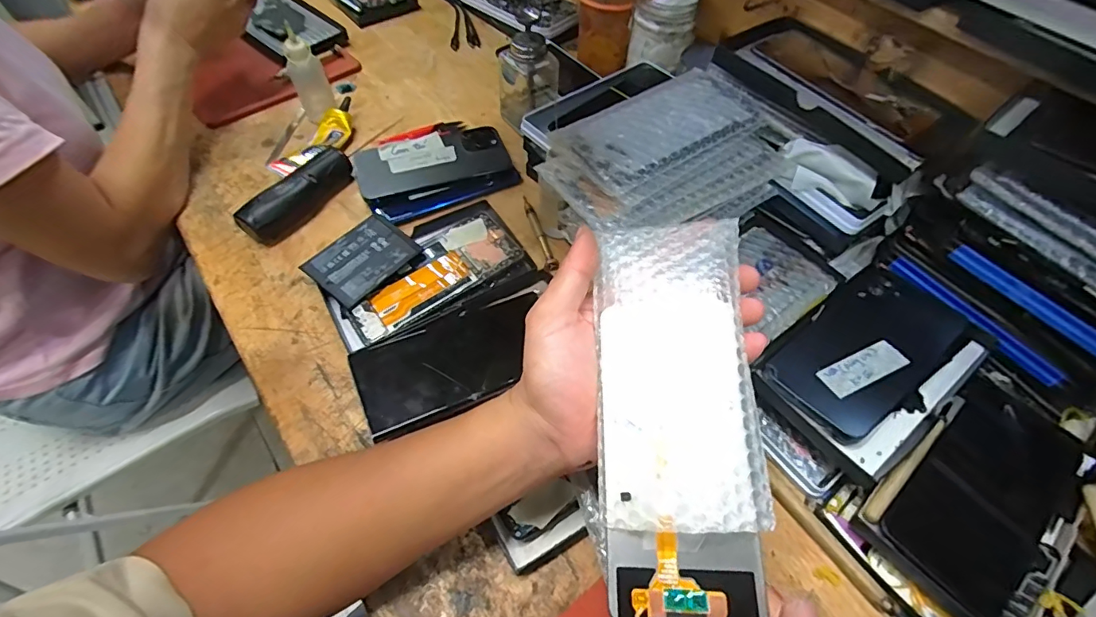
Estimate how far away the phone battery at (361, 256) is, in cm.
43.5
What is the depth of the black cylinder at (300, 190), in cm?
48.1
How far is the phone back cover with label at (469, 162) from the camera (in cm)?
52.1
